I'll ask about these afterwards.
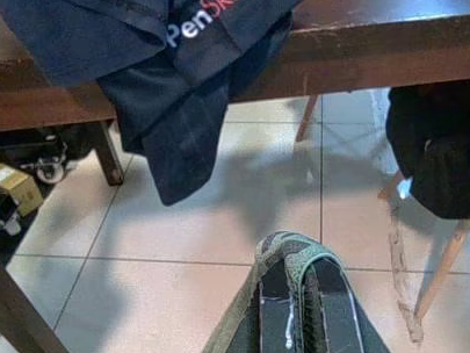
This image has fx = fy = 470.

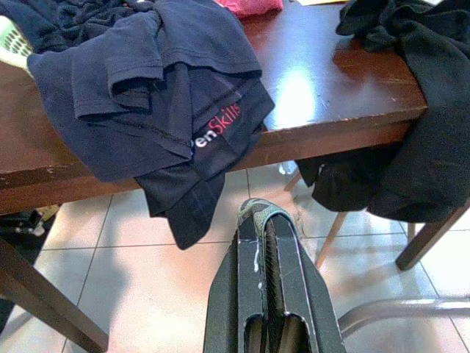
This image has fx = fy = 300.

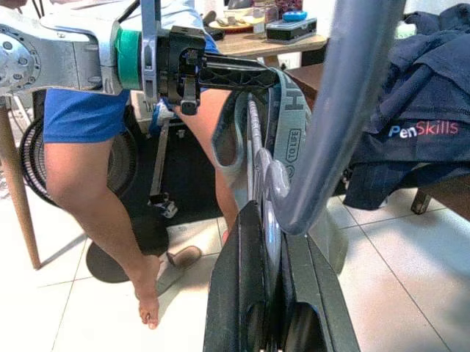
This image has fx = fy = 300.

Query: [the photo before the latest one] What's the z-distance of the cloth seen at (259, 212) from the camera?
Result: Approximately 10.3 cm
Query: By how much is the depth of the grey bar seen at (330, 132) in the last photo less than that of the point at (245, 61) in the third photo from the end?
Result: 33.3 cm
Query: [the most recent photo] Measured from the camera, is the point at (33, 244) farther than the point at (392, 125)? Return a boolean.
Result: True
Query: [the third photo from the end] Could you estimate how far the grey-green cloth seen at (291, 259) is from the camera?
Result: Approximately 9.7 cm
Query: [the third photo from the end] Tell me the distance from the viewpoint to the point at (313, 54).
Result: Approximately 40.8 cm
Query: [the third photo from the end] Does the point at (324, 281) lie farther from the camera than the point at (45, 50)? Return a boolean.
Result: False
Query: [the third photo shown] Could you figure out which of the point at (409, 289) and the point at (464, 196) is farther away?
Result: The point at (409, 289)
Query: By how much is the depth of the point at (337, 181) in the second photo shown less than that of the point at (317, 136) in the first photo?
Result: 57.2 cm
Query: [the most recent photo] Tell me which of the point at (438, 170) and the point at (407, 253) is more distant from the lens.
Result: The point at (407, 253)
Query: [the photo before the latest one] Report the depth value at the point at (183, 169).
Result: Approximately 32.5 cm
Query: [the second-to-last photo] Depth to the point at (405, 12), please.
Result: Approximately 49.0 cm
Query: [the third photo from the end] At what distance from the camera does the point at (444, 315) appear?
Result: Approximately 84.8 cm
